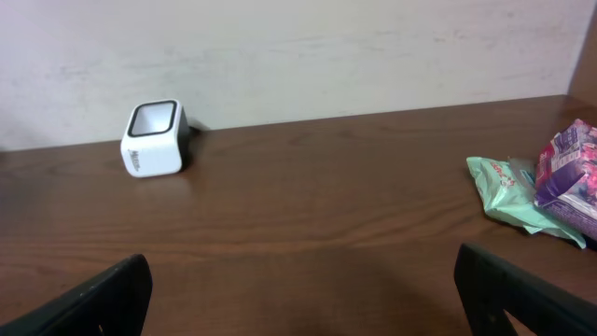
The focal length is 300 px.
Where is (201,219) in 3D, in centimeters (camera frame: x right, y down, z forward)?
(-11.7, 6.6, 37.8)

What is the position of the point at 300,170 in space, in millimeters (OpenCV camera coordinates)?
(8, 5, 454)

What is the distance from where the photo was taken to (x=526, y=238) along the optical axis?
30.4 centimetres

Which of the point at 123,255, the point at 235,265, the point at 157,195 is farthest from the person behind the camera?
the point at 157,195

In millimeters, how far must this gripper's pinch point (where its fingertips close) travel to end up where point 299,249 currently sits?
233

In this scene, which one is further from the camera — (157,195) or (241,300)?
(157,195)

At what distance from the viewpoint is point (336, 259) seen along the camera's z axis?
30.5 centimetres

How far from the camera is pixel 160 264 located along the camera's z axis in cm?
32.2

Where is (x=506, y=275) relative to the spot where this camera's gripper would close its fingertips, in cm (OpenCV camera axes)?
(5.2, -0.8, -2.1)

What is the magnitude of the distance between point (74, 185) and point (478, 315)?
0.569 metres

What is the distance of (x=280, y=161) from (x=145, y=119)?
0.229m

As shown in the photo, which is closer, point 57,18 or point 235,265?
point 235,265

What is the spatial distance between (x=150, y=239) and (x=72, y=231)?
11.7cm

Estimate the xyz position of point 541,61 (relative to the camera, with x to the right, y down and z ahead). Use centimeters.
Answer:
(46.1, -19.8, 56.2)

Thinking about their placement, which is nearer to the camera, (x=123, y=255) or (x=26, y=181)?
(x=123, y=255)

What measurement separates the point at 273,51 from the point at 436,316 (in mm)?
461

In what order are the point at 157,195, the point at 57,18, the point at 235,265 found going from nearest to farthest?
1. the point at 235,265
2. the point at 157,195
3. the point at 57,18

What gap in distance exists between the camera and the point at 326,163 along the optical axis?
1.519ft

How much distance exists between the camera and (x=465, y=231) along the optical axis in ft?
1.052

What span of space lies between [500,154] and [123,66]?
637mm

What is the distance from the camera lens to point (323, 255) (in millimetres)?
312

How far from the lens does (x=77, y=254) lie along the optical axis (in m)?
0.348

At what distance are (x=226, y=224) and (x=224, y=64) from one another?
1.019ft

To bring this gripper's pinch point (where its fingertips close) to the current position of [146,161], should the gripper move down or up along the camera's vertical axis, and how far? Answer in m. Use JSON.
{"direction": "up", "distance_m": 0.044}

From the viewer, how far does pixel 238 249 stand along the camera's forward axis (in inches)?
12.99

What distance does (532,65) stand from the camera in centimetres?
56.6

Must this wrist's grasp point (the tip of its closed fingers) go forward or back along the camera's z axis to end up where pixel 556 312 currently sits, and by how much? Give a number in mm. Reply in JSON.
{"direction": "back", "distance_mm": 35}
